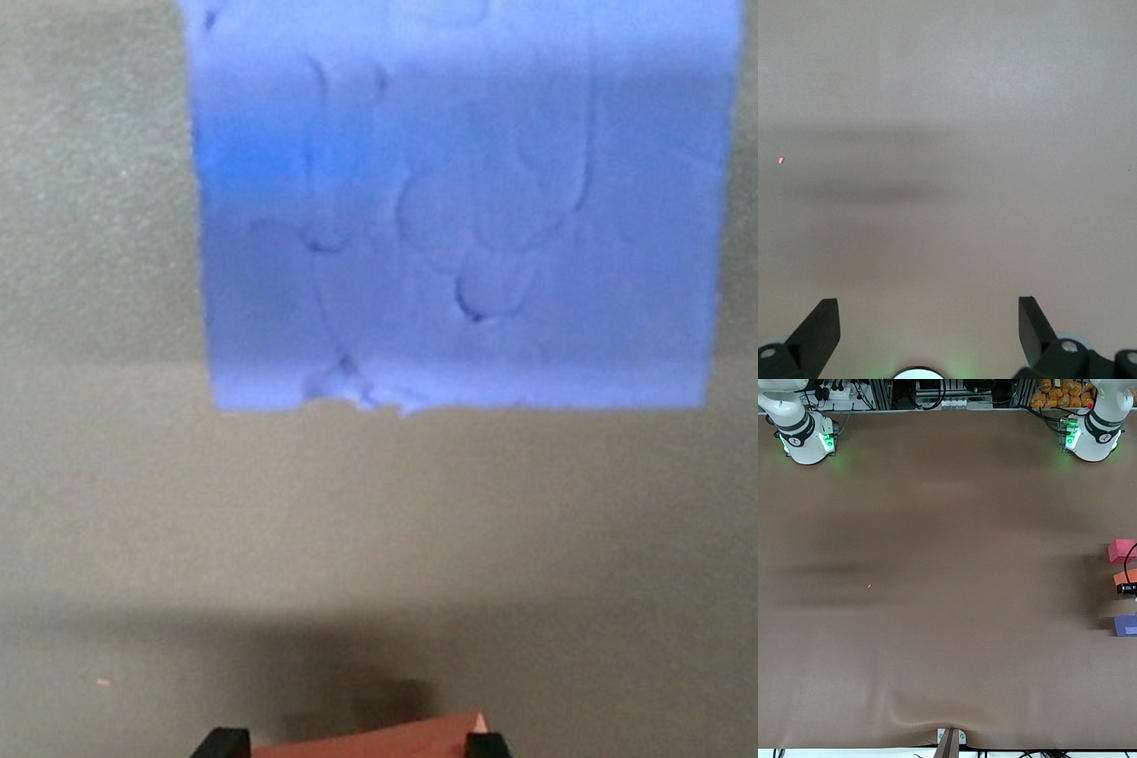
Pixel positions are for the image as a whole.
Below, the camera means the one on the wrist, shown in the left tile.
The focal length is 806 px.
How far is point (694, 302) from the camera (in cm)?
9.4
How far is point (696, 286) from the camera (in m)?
0.094
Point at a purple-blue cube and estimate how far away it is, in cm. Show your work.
Location: (464, 198)
Edge pixels: (199, 202), (723, 202)
Span in pixels = 723 - 199 = 524 px
Physical span ≈ 5.9 cm
Depth = focal length · physical span / span in pixels = 806 · 5.9 / 524 = 9.1 cm
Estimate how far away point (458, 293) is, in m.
0.094
